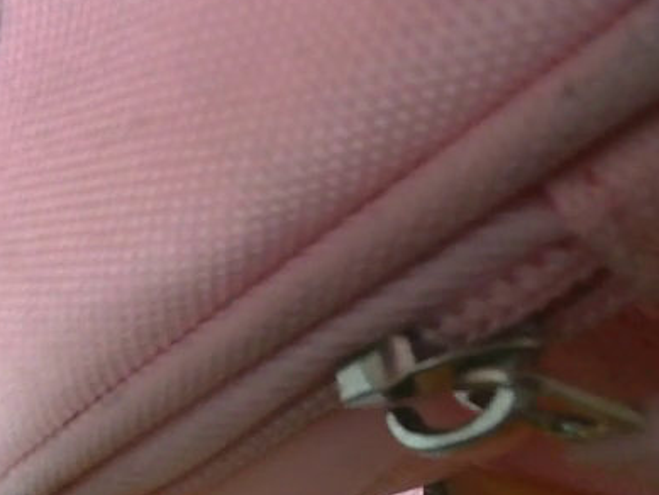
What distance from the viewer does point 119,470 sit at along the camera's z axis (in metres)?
0.070

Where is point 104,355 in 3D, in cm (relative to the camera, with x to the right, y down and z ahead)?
(-2.4, 1.1, 7.0)

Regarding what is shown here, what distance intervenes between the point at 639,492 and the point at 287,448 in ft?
0.122

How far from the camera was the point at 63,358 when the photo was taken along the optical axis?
0.073m

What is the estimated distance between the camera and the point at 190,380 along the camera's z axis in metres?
0.065

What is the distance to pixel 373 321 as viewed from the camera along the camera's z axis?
61 mm

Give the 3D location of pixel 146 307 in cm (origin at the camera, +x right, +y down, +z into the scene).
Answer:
(-1.9, 0.6, 6.8)

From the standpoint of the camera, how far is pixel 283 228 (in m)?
0.064

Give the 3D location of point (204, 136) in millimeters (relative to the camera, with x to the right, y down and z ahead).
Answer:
(-13, -11, 69)

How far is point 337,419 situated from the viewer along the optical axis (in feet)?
0.223

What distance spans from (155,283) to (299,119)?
0.87 inches

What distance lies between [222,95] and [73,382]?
3.4 centimetres

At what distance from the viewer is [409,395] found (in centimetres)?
6.2

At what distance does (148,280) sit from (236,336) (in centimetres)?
1.2

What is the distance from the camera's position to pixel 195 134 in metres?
0.070

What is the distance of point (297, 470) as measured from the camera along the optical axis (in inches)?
2.78

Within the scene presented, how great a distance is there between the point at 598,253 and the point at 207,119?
0.132ft
